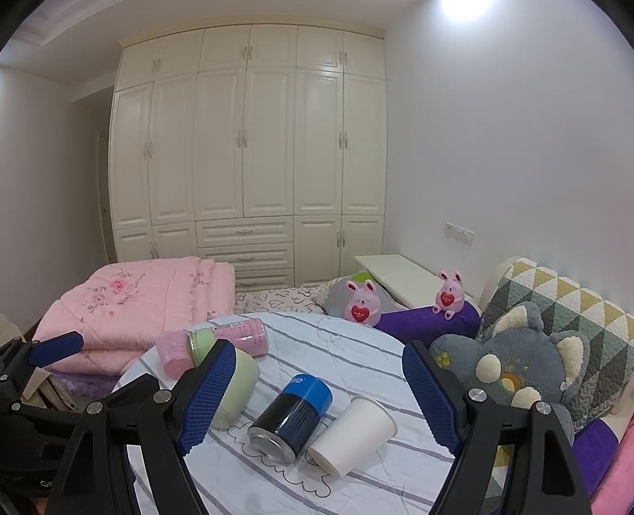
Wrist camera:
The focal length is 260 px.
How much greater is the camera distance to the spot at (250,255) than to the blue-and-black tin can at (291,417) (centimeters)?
Looks like 178.2 centimetres.
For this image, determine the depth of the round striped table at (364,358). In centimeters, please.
Somewhere near 42.6 centimetres.
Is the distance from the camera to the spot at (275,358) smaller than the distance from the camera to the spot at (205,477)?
no
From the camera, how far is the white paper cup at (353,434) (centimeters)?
Somewhere near 22.1 centimetres.
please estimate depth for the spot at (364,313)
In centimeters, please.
I'd estimate 74.7 centimetres.
